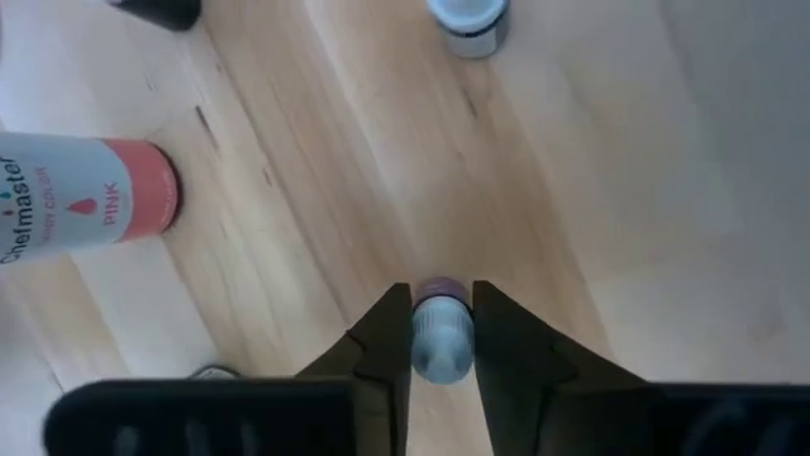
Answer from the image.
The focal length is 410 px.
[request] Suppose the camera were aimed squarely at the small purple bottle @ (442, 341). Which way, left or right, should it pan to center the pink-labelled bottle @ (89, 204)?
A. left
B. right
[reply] A.
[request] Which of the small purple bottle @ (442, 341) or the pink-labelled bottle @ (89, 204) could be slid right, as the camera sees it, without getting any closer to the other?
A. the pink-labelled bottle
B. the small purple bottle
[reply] B.
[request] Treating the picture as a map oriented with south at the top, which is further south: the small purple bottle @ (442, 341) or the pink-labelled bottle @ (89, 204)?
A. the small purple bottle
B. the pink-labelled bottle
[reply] B.
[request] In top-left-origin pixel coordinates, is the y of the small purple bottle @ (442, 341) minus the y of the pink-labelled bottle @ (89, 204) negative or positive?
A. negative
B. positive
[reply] B.
